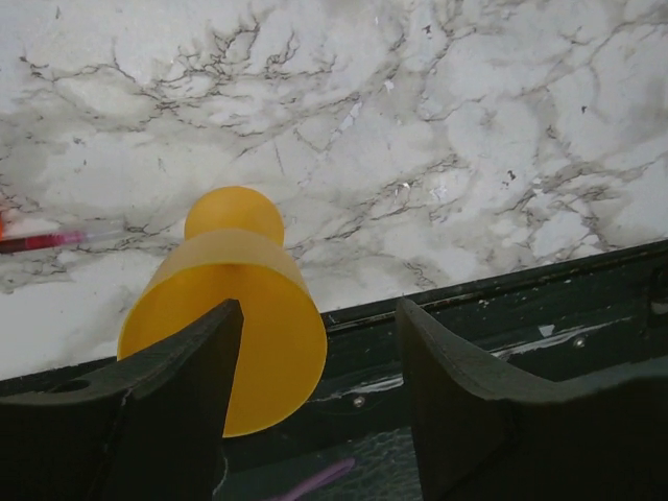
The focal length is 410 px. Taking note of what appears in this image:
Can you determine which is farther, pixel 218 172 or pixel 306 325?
pixel 218 172

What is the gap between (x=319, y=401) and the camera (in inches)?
15.13

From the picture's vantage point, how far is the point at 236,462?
15.41 inches

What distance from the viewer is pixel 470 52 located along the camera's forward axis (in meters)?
0.304

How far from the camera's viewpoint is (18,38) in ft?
0.812

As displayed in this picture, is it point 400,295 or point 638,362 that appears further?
point 638,362

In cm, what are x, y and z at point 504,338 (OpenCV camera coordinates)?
(16.7, 8.3, 40.7)

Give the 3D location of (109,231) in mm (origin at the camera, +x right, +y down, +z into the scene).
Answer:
(-167, -18, 297)

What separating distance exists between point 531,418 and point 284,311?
138 millimetres

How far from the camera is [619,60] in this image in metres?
0.330

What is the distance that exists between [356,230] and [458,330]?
0.148m

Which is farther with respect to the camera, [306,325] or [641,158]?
[641,158]

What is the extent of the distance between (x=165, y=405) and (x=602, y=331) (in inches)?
18.51

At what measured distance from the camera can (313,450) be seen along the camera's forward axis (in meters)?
0.404

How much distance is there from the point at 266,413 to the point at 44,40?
0.262 m

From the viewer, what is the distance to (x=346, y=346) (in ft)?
1.215

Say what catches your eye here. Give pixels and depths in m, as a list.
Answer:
- red pen (42, 243): 0.286 m

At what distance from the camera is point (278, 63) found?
11.07 inches
